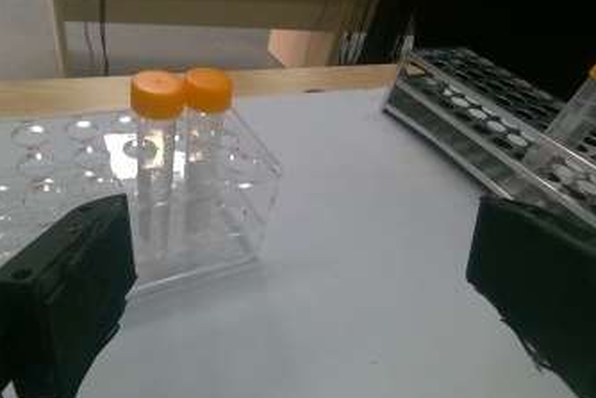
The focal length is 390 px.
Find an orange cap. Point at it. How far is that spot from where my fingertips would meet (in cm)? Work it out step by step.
Where the fingertips would meet: pixel (294, 213), depth ≈ 11.2 cm
Orange cap: pixel (156, 95), depth ≈ 14.6 cm
Ahead = object depth - fingertip depth = 14.6 - 11.2 = 3.4 cm
Right of the fingertips ≈ -4.9 cm
Down from the fingertips ≈ -4.4 cm
Distance = √(ahead² + right² + down²) = √(3.4² + (-4.9)² + (-4.4)²) = 7.4 cm
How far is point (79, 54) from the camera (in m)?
1.572
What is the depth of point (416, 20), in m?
1.361
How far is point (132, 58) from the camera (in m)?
1.917
